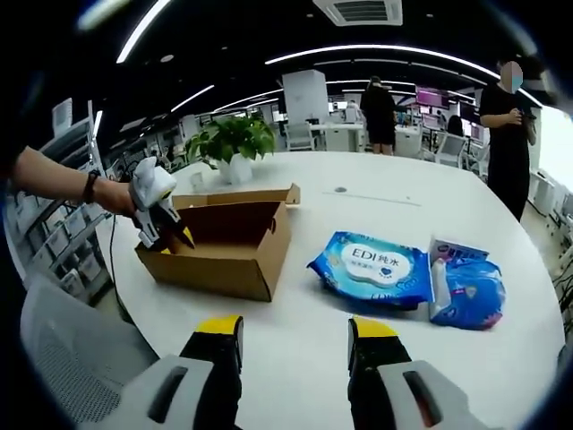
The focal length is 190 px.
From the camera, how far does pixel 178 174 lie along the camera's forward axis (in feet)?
4.48

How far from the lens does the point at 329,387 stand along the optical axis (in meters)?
0.16

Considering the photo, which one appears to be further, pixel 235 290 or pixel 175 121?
pixel 175 121

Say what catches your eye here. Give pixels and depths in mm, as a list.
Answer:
- table (358, 206): 476 mm

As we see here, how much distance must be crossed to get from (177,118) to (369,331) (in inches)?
264.43

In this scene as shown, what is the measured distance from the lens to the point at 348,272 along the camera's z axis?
0.835ft

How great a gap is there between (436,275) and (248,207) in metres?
0.35

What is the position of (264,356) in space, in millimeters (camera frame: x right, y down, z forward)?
(-38, 158, 198)

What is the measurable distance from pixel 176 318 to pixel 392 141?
2963 millimetres

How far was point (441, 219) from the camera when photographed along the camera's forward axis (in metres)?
0.38

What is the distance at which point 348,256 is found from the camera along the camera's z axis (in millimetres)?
280

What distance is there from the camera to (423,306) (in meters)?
0.21

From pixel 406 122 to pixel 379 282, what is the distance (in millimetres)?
5731

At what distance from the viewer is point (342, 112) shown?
463.4cm

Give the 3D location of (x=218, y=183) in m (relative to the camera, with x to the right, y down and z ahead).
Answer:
(-0.366, -0.226, 0.839)

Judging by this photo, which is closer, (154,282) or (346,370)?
(346,370)

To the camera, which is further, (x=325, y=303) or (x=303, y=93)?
(x=303, y=93)

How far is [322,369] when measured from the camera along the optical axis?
0.18 metres
